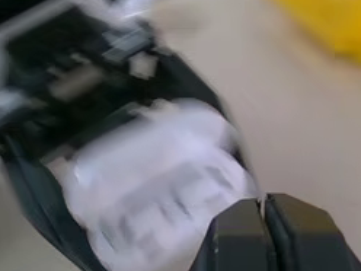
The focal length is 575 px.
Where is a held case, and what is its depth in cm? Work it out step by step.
Position in the image: (157, 194)
Endpoints: (85, 231), (237, 141)
Apparent size = √((237 - 85)² + (231 - 141)²) = 177 px
Actual size ≈ 5.4 cm
Distance = focal length · actual size / apparent size = 575 · 5.4 / 177 = 17.5 cm
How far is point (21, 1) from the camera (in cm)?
19.1
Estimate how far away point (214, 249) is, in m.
0.07
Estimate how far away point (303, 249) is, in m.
0.07
